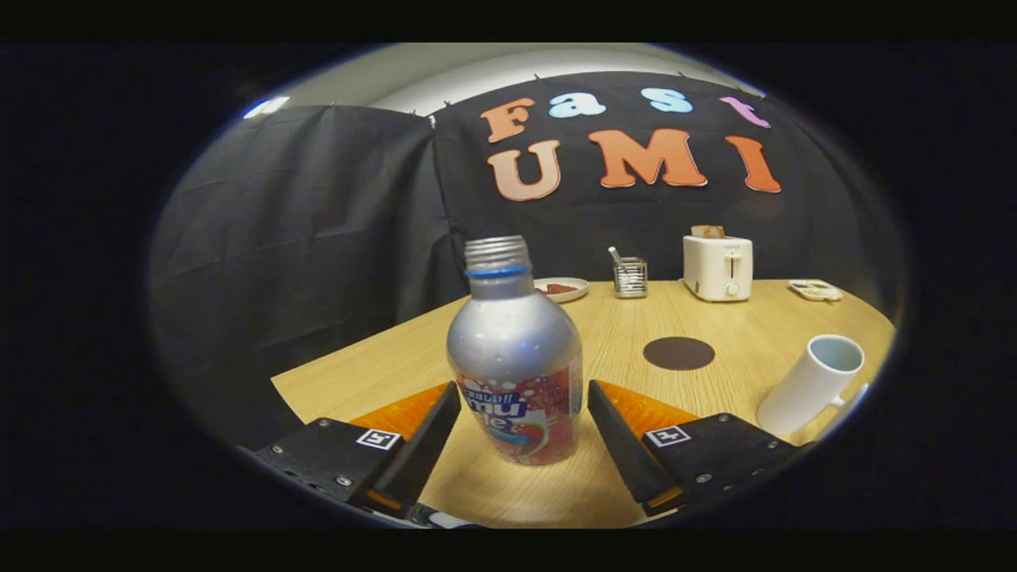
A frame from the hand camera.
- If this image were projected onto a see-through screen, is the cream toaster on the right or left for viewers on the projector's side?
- Right
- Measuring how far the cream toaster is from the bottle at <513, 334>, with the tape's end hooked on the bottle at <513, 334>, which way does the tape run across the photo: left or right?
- Right
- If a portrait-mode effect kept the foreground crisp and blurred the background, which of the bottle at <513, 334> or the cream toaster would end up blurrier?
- The cream toaster
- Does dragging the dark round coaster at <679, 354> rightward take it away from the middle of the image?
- Yes
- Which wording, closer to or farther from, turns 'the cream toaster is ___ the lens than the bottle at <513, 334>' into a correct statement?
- Farther from
